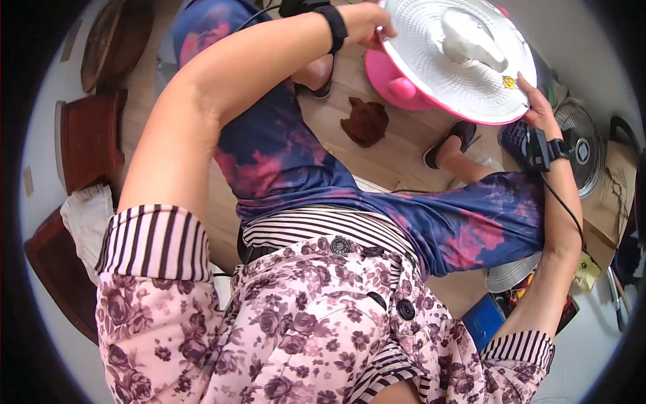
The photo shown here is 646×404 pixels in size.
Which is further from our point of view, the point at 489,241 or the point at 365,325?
the point at 489,241

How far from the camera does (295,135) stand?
0.299m

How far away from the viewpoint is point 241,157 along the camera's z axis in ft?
0.823

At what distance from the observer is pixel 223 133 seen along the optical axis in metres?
0.217

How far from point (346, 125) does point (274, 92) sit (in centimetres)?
39.5

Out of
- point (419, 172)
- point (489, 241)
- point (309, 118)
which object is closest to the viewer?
point (489, 241)

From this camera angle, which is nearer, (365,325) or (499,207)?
(365,325)

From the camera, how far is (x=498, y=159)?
0.616 m

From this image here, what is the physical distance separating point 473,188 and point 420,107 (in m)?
0.327

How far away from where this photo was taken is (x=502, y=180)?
0.316 meters

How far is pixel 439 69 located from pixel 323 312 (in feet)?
1.380

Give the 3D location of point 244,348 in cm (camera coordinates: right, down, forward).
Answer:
(-5.2, 8.4, 8.7)

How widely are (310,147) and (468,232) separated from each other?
1.034ft

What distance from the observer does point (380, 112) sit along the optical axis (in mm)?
568

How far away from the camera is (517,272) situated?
0.566m

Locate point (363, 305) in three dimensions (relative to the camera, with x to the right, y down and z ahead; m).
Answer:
(0.020, 0.076, 0.137)

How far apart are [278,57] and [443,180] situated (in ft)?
2.215

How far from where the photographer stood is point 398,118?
1.969 ft

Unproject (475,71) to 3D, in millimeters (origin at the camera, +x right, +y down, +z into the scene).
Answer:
(286, -264, 291)

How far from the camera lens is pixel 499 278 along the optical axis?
59.4 cm

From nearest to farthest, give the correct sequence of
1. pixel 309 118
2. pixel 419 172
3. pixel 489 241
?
pixel 489 241 → pixel 309 118 → pixel 419 172

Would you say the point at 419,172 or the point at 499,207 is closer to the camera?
the point at 499,207

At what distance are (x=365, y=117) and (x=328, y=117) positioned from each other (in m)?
0.126
